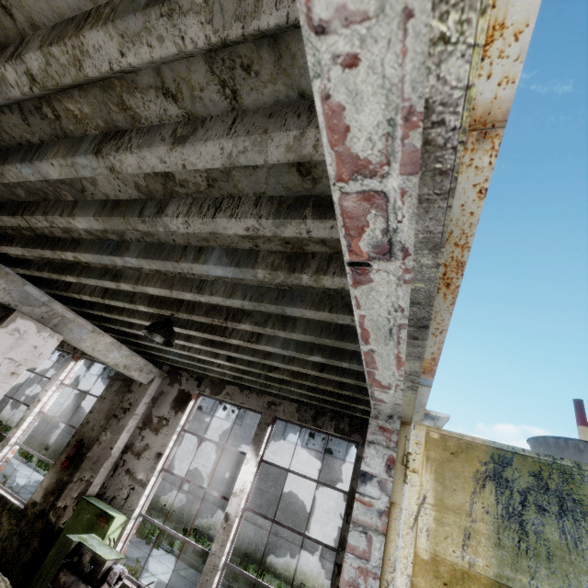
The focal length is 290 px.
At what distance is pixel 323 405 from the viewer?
532 centimetres

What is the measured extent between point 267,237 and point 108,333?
560 centimetres

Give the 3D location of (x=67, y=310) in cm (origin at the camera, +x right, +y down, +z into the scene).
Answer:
(-379, 27, 492)

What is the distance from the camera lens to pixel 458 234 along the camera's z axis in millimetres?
1995

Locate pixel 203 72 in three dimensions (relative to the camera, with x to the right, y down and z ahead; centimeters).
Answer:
(-44, -109, 145)

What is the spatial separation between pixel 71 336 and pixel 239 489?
13.2ft

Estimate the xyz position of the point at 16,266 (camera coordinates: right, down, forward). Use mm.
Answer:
(-4368, -426, 4621)

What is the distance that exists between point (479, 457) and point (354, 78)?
236cm

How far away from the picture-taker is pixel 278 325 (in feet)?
10.8

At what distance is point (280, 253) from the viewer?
93.6 inches

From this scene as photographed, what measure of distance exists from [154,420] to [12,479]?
33.1 ft

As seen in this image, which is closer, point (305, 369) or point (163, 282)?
point (163, 282)

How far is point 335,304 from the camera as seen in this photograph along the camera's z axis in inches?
102

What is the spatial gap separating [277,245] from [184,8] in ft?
4.72

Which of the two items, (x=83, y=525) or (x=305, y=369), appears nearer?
(x=305, y=369)

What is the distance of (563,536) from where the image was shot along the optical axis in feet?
5.41

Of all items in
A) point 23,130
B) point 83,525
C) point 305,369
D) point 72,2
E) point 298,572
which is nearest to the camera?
point 72,2

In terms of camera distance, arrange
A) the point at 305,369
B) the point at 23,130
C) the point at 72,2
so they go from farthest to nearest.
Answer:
the point at 305,369
the point at 23,130
the point at 72,2

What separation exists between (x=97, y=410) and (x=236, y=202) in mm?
7433

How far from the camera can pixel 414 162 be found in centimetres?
70

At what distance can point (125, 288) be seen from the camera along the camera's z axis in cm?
375

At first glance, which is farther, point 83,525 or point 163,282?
point 83,525

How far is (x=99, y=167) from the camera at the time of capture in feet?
6.63
